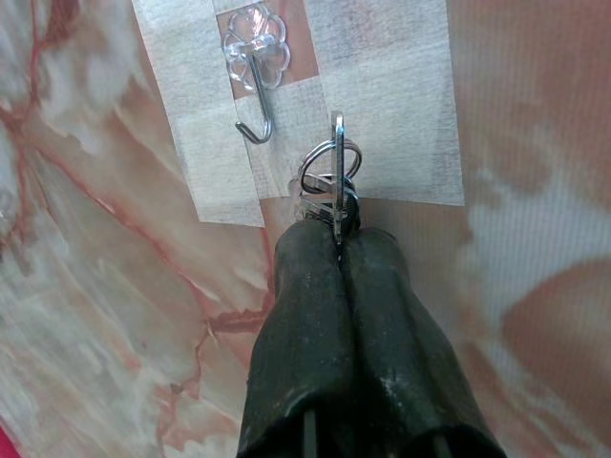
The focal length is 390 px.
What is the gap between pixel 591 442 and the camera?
11.2 cm

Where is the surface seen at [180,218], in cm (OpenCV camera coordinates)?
(-5.6, -0.5, 16.5)

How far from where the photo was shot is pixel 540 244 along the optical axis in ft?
0.315

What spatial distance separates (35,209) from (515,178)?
0.866 feet

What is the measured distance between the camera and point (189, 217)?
162 mm

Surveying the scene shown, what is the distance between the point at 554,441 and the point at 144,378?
23.7 cm

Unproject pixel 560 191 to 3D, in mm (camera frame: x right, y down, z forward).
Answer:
(57, -9, 89)

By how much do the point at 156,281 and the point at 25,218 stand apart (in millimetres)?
126

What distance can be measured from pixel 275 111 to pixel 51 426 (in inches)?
21.56

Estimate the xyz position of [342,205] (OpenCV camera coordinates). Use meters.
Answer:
(0.009, -0.007, 0.111)

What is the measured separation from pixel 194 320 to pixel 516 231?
0.154 m

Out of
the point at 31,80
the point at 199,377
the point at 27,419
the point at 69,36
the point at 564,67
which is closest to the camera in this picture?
the point at 564,67

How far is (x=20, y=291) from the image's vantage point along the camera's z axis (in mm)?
319

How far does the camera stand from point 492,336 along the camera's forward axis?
0.113 meters

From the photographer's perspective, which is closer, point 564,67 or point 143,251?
point 564,67

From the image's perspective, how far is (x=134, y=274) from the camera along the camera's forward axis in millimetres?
207

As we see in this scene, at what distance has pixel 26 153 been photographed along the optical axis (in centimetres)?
21.5

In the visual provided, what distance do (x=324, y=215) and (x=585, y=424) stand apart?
0.313 feet

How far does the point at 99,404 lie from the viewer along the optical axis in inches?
13.15

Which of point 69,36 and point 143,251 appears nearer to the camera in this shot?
point 69,36

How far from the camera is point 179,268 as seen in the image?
182 mm

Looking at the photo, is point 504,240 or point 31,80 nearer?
point 504,240

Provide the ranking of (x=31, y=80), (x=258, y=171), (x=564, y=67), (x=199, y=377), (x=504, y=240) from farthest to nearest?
(x=199, y=377)
(x=31, y=80)
(x=258, y=171)
(x=504, y=240)
(x=564, y=67)
